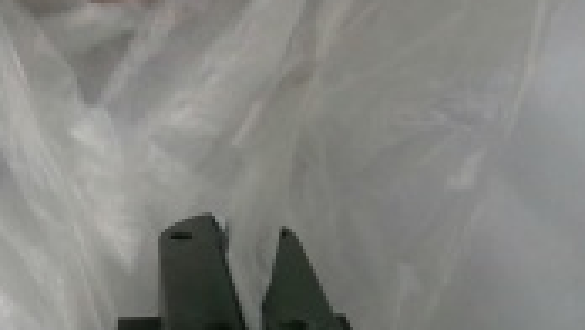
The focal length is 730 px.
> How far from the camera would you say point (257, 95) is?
5.0 inches
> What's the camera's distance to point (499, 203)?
5.2 inches
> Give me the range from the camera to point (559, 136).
5.8 inches
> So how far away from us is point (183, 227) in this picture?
3.8 inches
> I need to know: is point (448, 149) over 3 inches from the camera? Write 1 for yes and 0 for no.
1
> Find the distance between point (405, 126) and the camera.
5.1 inches
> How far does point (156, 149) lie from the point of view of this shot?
4.7 inches
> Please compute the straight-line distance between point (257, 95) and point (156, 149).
0.8 inches
